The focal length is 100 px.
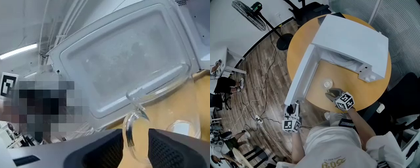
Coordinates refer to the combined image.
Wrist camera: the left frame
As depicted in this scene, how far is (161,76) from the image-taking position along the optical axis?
0.215m

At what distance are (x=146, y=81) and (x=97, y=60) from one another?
13.1cm

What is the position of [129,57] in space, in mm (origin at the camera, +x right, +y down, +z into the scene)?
(56, -64, 227)

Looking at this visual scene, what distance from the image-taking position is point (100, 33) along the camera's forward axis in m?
0.225

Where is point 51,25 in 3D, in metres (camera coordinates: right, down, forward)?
(-2.052, -2.022, 3.303)

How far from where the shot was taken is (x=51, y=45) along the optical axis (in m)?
3.972

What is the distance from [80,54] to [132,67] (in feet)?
0.431

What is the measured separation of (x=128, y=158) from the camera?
0.147 meters

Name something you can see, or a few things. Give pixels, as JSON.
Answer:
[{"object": "cup", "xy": [175, 105]}]

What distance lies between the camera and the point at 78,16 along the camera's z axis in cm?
289.2

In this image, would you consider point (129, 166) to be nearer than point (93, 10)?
Yes

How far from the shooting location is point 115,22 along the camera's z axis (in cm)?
21.2

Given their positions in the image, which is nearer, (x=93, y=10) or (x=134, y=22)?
(x=134, y=22)

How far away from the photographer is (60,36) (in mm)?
3159

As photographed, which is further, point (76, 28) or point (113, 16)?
point (76, 28)

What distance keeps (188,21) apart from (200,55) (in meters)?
0.100

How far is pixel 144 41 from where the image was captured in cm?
21.1

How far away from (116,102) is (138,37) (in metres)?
0.171
